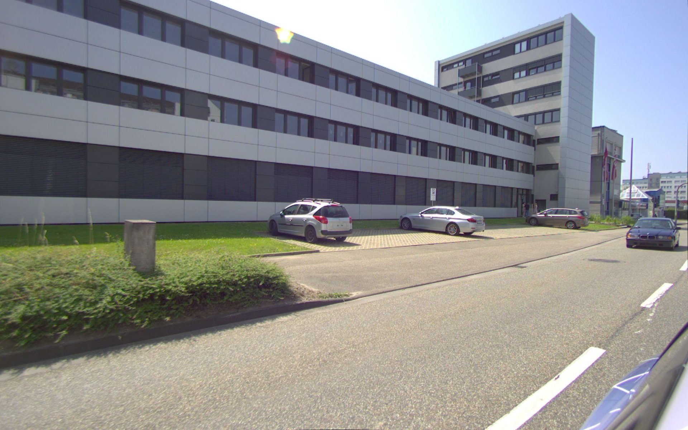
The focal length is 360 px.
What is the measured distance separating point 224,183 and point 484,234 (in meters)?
14.3

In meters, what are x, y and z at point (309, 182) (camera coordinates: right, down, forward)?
(-1.91, -1.74, 22.77)

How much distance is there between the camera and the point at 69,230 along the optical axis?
12822mm

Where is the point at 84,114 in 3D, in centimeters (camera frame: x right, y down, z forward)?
(-1080, -391, 1509)

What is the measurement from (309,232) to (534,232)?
1599cm

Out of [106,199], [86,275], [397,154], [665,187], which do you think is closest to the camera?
[86,275]

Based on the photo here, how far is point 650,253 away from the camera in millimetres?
13384

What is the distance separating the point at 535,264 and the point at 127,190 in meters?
16.8

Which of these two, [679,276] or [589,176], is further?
[589,176]

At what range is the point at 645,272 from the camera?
901 cm

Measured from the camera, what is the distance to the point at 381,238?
15.5 meters

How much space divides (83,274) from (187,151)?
14699 millimetres

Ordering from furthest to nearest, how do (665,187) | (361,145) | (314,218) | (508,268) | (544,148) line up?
(665,187)
(544,148)
(361,145)
(314,218)
(508,268)

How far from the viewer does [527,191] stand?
1716 inches

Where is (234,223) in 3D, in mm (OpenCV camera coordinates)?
(-5128, 594, 17333)

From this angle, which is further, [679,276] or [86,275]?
[679,276]

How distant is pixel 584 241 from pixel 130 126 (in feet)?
74.1

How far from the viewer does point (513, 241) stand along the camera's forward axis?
16.4 m

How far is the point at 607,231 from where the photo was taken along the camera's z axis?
2627 centimetres

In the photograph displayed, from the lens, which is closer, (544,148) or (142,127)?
(142,127)

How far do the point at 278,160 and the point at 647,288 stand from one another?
17.5 m

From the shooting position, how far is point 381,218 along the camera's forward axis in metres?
27.0

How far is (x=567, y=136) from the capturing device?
42.9 meters
